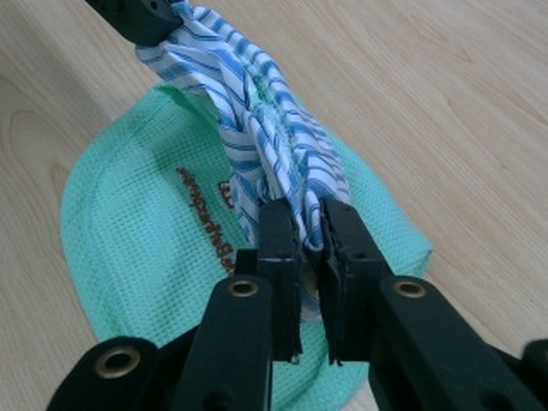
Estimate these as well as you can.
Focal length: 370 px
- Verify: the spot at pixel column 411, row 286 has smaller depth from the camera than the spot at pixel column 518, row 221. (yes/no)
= Yes
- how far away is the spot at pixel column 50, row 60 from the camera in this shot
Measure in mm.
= 219
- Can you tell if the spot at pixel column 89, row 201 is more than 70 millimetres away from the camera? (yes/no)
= Yes
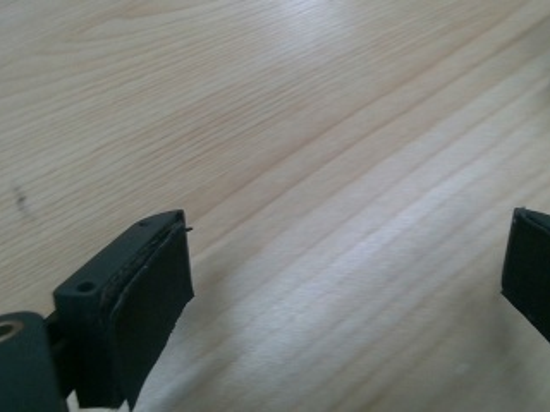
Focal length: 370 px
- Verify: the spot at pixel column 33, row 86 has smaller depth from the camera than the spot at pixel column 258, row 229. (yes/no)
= No
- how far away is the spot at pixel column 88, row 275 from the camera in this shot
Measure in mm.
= 67
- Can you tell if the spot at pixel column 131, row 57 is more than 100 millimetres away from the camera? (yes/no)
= Yes
